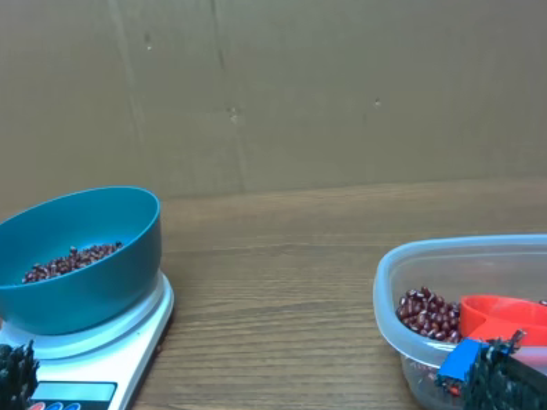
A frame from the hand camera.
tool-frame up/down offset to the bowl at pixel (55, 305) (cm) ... 13 down
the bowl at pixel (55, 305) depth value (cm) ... 33
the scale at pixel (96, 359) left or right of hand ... left
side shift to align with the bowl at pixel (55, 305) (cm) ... 15 to the left
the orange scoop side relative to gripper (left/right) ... right
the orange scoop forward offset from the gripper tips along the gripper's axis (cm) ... 15
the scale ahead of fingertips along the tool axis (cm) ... 19
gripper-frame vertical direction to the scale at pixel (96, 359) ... down
